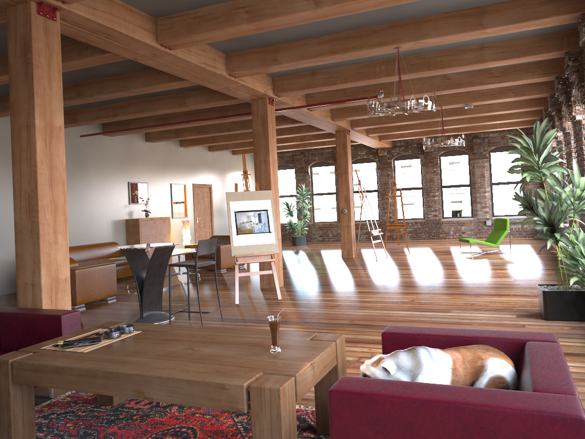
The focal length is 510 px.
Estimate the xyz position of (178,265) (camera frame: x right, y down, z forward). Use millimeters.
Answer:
(-1285, 782, 5707)

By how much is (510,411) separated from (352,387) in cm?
56

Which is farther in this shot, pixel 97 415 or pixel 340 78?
pixel 340 78

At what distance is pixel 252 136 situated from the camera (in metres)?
13.2

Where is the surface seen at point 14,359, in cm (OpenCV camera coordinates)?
(-151, 88, 274)

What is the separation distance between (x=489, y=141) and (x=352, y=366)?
13013 mm

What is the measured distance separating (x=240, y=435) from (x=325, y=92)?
7.31 meters

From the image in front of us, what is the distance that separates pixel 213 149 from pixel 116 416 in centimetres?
1256

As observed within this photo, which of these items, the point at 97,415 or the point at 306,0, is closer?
the point at 97,415

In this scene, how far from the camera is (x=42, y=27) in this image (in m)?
4.21

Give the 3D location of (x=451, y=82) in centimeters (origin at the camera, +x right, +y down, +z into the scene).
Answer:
(266, -191, 846)

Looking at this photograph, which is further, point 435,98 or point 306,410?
point 435,98

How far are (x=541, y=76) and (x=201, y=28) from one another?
556cm

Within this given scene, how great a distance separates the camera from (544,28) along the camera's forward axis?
640 centimetres

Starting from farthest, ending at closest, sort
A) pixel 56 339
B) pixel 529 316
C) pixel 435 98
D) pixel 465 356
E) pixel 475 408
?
pixel 435 98
pixel 529 316
pixel 56 339
pixel 465 356
pixel 475 408

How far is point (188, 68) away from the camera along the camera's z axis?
628 centimetres

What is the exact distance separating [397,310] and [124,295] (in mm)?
4509

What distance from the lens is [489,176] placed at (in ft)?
51.0

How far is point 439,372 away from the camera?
7.21 feet

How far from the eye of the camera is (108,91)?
7.57 meters

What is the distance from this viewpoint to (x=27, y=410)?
9.19ft

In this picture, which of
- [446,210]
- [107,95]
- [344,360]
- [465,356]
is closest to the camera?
[465,356]

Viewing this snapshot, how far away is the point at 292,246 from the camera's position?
16949 millimetres
